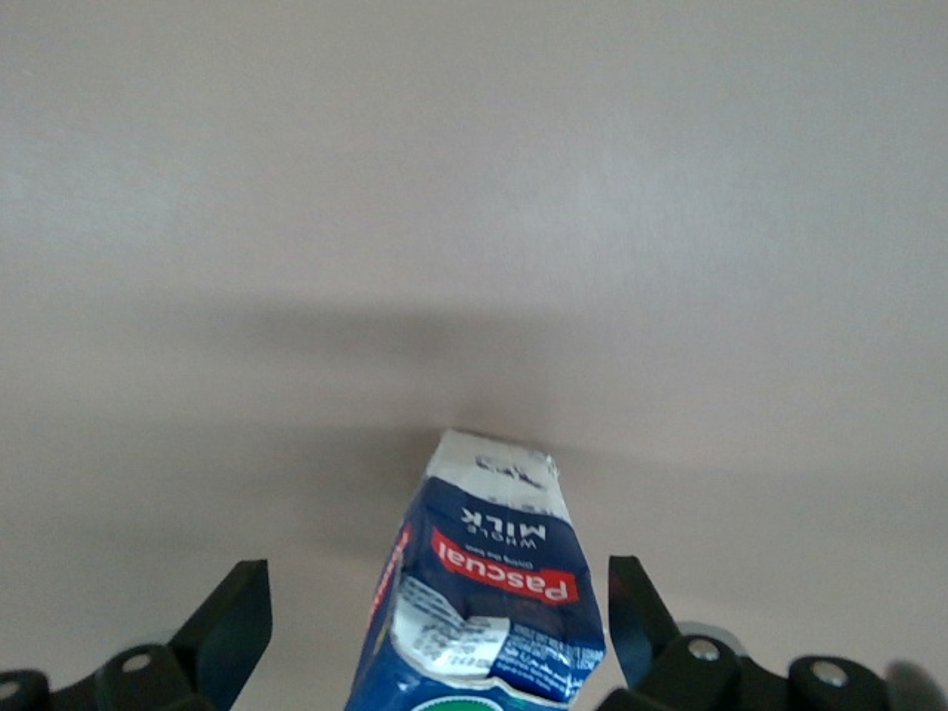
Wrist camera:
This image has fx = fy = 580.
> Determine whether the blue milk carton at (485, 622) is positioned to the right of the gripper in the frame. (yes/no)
Yes.
